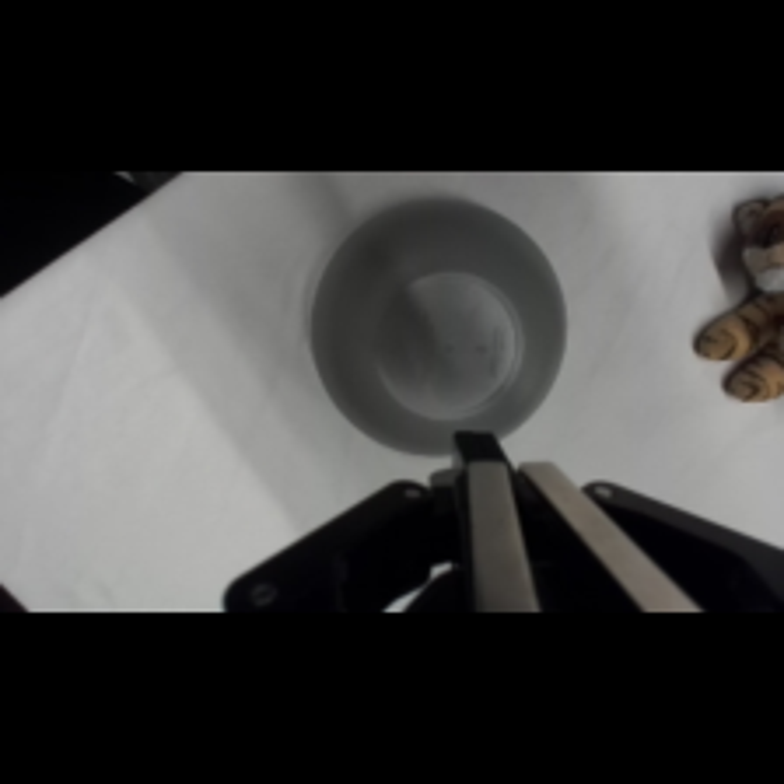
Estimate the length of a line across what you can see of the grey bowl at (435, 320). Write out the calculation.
True span ≈ 15.8 cm
Edge pixels: (316, 363), (559, 287)
Span in pixels = √((559 − 316)² + (363 − 287)²) = 255 px
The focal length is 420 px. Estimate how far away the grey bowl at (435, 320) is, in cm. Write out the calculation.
Depth = focal length × true span / span in pixels = 420 × 15.8 / 255 = 26.0 cm
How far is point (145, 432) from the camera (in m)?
0.31
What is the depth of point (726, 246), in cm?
28.7
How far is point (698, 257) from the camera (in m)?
0.29
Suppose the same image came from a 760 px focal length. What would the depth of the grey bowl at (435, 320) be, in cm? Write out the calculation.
Depth = focal length × true span / span in pixels = 760 × 15.8 / 255 = 47.1 cm
